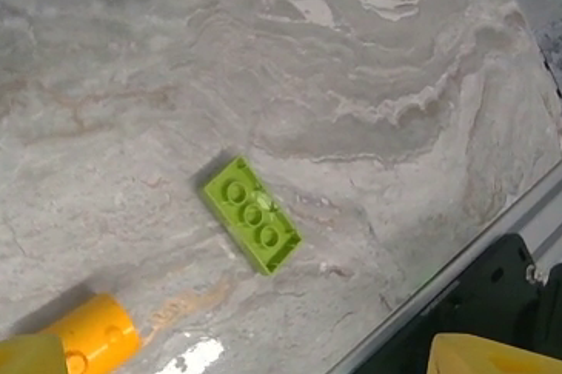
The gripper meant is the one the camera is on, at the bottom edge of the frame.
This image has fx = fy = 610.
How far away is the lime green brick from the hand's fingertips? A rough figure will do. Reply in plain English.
Approximately 25cm.
